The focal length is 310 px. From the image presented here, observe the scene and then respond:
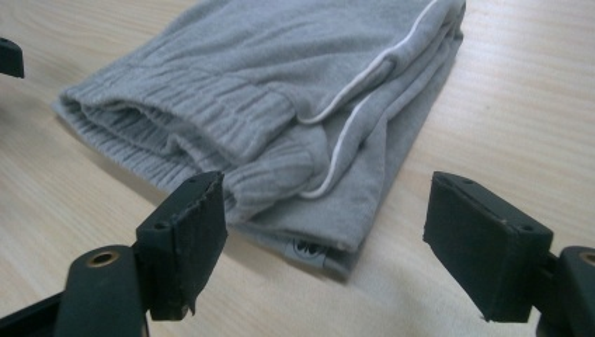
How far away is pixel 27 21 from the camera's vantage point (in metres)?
0.325

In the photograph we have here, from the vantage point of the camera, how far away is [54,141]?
0.211 m

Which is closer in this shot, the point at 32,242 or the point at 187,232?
the point at 187,232

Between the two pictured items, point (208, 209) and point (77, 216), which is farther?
point (77, 216)

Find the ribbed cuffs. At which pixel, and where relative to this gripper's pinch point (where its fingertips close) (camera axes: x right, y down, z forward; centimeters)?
[211,117], offset (-4.8, -3.0, 2.6)

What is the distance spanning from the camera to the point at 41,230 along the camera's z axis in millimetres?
170

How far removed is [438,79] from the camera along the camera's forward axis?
189mm

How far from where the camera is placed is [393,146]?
0.530 ft

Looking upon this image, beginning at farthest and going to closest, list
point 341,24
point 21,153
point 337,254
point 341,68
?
1. point 21,153
2. point 341,24
3. point 341,68
4. point 337,254

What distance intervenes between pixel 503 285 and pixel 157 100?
142 mm

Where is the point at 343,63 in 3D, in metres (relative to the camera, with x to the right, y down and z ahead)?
(0.025, -0.056, 0.164)

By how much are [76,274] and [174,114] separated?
0.309 ft

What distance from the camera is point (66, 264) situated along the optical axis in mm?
156

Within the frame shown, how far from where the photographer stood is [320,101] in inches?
6.22

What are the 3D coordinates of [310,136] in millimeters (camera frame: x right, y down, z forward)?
(7, -15, 150)

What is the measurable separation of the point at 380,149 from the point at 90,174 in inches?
6.86

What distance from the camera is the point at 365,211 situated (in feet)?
0.423

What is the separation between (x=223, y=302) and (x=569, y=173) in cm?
17.3
